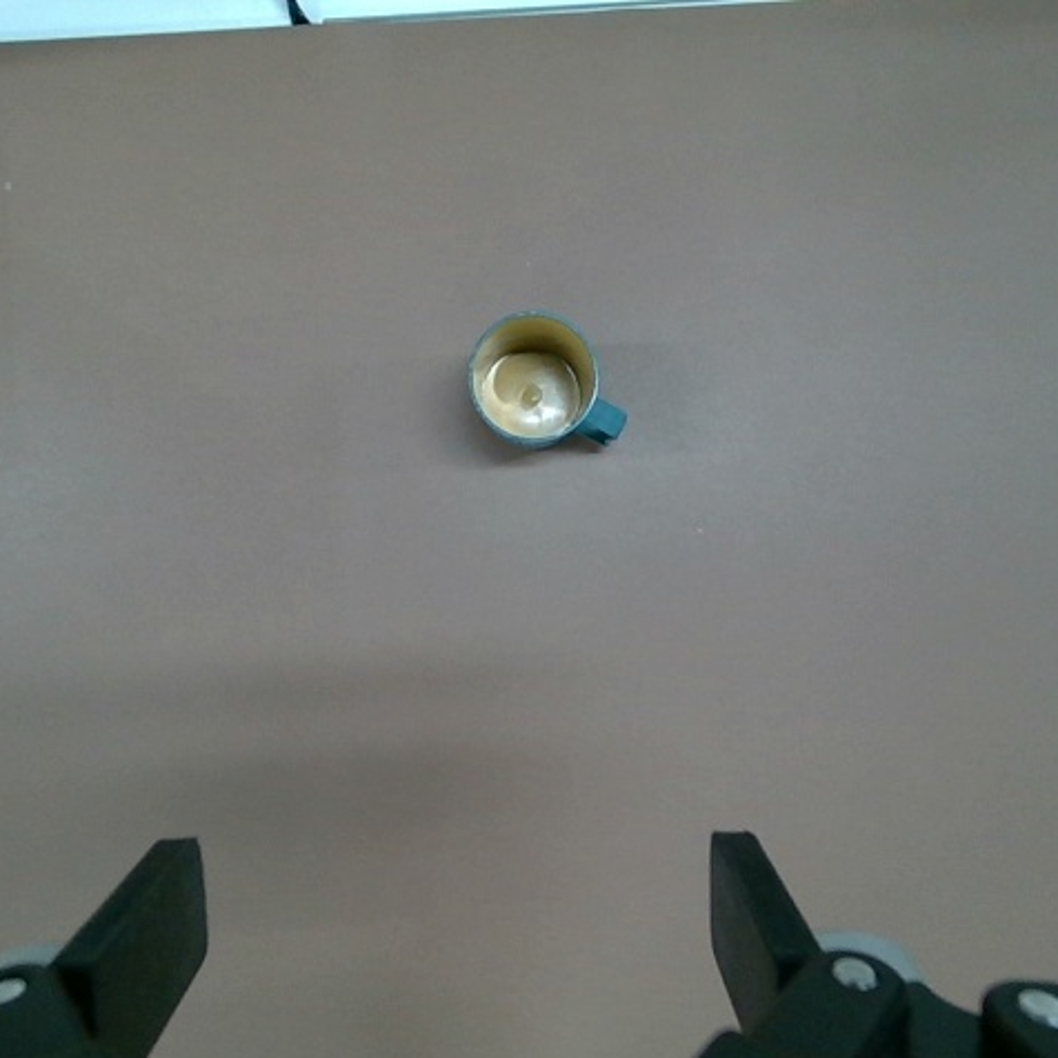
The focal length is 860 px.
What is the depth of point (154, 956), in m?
0.129
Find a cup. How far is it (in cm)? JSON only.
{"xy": [532, 365], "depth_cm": 63.0}
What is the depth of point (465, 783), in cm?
64.0
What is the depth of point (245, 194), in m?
0.643
